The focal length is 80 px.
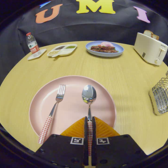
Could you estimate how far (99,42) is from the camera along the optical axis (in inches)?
15.74

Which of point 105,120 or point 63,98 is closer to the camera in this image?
point 105,120

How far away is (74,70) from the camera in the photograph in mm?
264

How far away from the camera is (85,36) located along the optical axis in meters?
0.539

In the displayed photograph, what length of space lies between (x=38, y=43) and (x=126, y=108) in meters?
0.960

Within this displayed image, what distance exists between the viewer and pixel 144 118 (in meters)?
0.125

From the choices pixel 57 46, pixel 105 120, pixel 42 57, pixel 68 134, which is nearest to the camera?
pixel 68 134

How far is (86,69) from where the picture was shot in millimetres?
264

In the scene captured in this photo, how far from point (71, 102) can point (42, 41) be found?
0.810 metres

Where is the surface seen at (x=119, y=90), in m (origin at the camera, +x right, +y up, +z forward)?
(0.098, -0.020, 0.194)

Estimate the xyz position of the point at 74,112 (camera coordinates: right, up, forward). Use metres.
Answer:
(-0.022, -0.074, 0.159)

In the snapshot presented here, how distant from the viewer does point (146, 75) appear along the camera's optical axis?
0.219m

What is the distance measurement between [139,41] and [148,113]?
0.450 meters

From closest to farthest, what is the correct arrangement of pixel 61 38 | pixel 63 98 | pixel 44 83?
pixel 63 98 → pixel 44 83 → pixel 61 38

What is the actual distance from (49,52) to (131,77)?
0.444m

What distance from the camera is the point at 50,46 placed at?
1.705 feet

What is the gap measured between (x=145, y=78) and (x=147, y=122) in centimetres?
18.6

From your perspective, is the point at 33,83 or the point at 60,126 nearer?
the point at 60,126

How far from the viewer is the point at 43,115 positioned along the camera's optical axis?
0.501 ft

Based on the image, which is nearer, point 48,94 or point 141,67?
point 48,94

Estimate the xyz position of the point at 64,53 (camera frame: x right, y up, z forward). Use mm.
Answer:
(-104, 178, 342)

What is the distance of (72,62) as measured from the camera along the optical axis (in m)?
0.305

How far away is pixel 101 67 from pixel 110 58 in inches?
3.67
